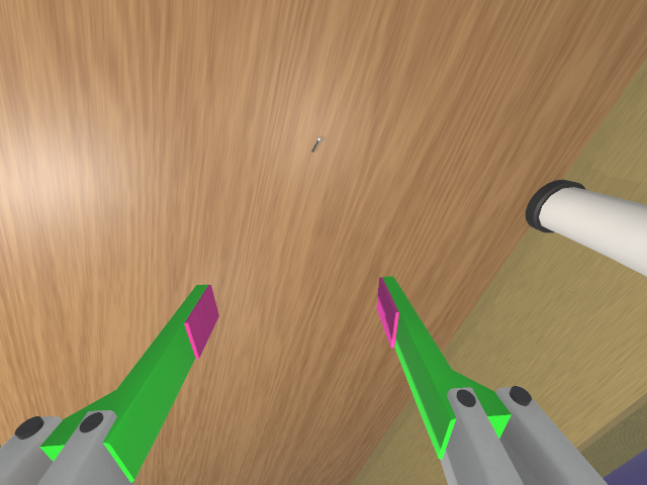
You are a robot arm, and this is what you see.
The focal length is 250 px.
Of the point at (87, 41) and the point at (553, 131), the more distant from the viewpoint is the point at (553, 131).
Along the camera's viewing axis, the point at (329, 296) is 48 centimeters out.
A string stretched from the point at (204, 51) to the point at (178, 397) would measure 67 centimeters.
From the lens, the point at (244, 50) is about 31 centimeters away.
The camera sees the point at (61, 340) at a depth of 47 centimeters.
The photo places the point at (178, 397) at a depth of 57 centimeters.
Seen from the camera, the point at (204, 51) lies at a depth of 30 centimeters.
